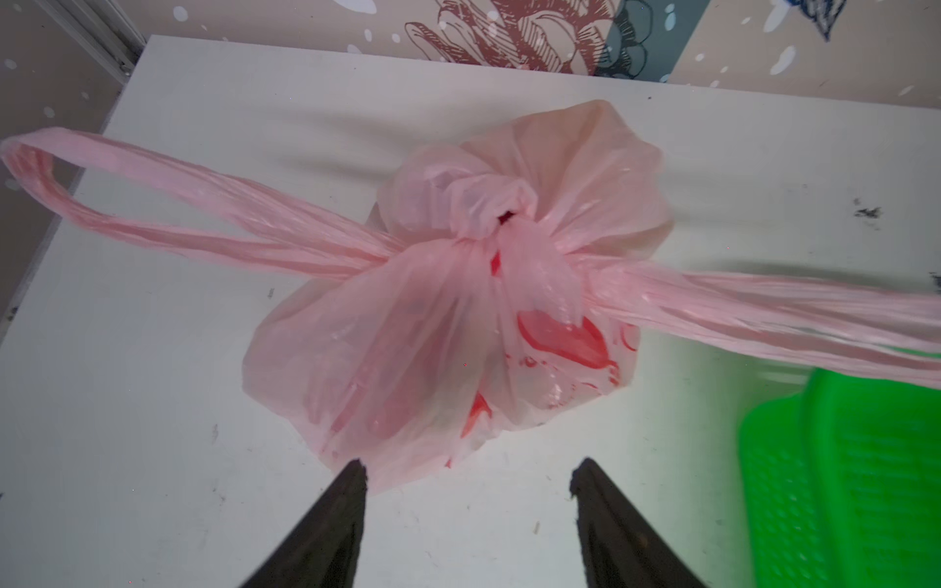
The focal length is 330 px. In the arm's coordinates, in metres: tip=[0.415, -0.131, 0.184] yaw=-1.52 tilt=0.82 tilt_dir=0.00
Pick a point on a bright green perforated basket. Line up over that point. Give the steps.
Bright green perforated basket: at (838, 448)
Going straight down, the gripper lands at: (454, 438)
Error right in the picture ≈ 0.200 m
Error up in the picture ≈ 0.001 m
Picture right, in the arm's axes = (cos(yaw), sin(yaw)) = (cos(-1.52), sin(-1.52)) = (0.051, -0.999)
Picture up, in the arm's axes = (-sin(yaw), cos(yaw)) = (0.999, 0.051)
Move = error right × picture right + error up × picture up = 0.200 × (0.051, -0.999) + 0.001 × (0.999, 0.051) = (0.011, -0.200) m
Target = tip + move = (0.415, -0.131) + (0.011, -0.200) = (0.426, -0.331) m
Length of the move = √(0.011² + (-0.200)²) = 0.200 m
Lined up before moving (within 0.02 m)? 0.200 ≥ 0.02, so no
